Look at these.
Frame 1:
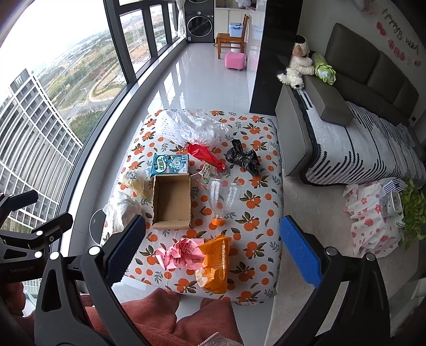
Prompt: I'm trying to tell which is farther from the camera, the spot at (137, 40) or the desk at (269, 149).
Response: the spot at (137, 40)

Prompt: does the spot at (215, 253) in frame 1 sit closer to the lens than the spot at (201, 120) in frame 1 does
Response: yep

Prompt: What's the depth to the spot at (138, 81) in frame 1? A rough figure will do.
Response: ~1.61 metres

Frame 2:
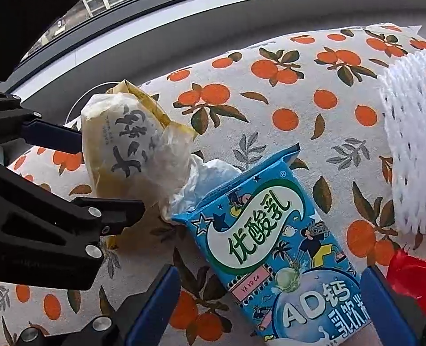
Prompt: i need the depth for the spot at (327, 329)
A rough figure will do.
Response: ~0.12 metres

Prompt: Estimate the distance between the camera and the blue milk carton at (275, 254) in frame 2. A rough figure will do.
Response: ~0.13 metres

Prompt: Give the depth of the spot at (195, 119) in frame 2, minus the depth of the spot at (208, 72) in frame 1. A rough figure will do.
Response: -1.78 metres

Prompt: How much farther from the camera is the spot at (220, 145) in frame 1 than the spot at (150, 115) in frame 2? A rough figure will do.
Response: 0.37 metres

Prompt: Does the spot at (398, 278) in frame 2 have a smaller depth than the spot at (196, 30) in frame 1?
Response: yep

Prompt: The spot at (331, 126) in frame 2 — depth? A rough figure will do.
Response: ~0.20 metres

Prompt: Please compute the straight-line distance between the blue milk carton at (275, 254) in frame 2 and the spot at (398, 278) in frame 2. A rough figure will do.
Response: ~0.10 metres

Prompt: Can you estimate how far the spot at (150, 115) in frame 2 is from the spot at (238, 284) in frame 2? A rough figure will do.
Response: ~0.11 metres

